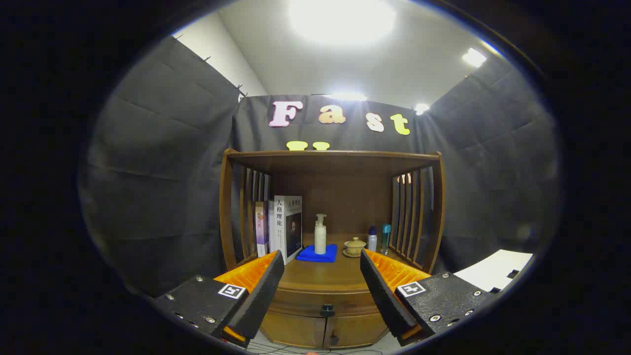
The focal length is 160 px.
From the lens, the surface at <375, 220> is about 66 cm away.
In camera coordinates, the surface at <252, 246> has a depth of 47 cm.
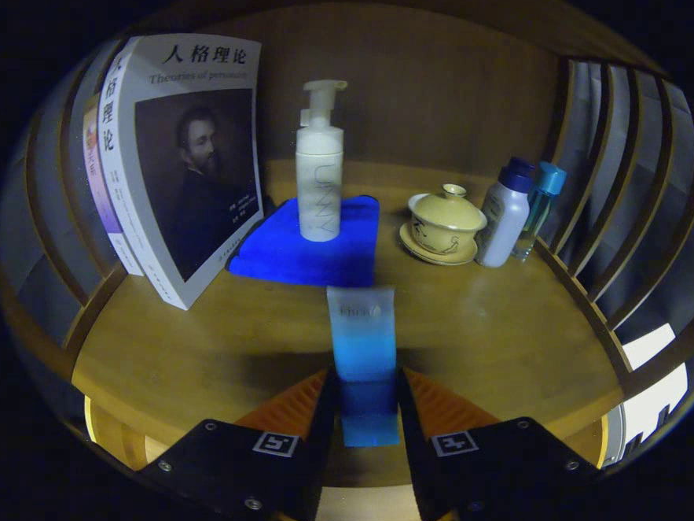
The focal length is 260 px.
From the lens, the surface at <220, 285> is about 22 cm away.
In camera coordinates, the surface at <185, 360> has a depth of 15 cm.
